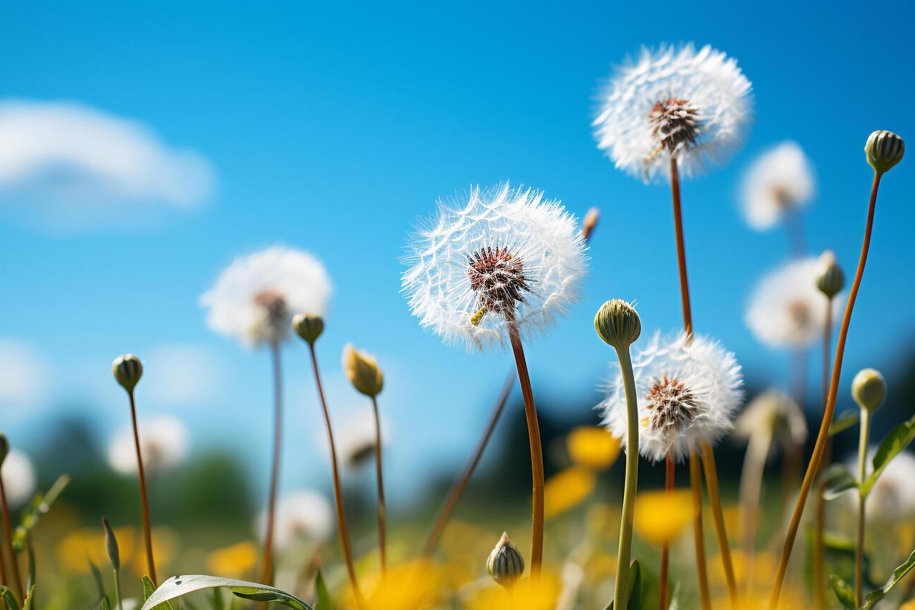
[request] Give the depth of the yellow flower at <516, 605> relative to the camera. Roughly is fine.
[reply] ~26 cm.
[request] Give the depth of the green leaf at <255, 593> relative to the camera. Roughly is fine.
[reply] ~25 cm.
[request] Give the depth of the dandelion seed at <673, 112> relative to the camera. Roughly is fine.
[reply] ~31 cm.
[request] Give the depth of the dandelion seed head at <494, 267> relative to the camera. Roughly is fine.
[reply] ~26 cm.
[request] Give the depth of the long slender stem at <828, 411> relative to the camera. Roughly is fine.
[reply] ~27 cm.
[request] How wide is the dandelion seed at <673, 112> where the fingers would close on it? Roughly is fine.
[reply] ~4 cm.
